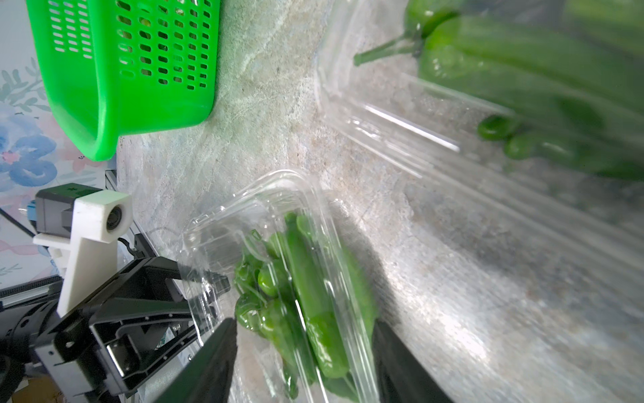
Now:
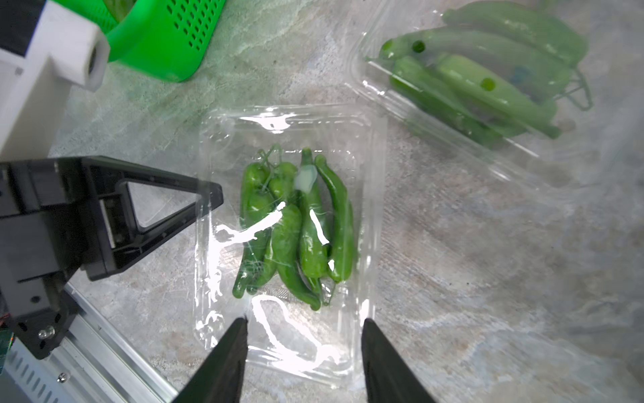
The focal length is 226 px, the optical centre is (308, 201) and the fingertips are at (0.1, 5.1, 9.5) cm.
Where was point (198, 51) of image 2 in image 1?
[205, 87]
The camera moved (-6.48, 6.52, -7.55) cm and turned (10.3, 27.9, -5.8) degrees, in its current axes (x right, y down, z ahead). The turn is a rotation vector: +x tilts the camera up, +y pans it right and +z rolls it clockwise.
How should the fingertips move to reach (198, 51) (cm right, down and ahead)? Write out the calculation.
In image 1: (205, 87)
Lens distortion: small
With the camera's turn undone = (205, 87) rotated by (-10.3, -27.9, 5.8) degrees = (56, 79)
Shift in x = 56 - 198 = -142 px
Pixels from centre = 56 - 308 = -252 px
Depth = (focal length * move right - pixels from centre * move ahead) / shift = (226 * (-6.48) - (-252) * (-7.55)) / (-142) = (-1464.48 - 1902.6) / (-142) = -3367.08 / (-142) = 23.7 cm
Right of the camera: about -11.5 cm
Down from the camera: about -14.7 cm
From the fingertips = (right, down, depth) - fingertips = (-11.5, -14.7, 23.7) - (0.1, 5.1, 9.5) = (-11.6, -19.8, 14.2) cm
Between the fingers? no
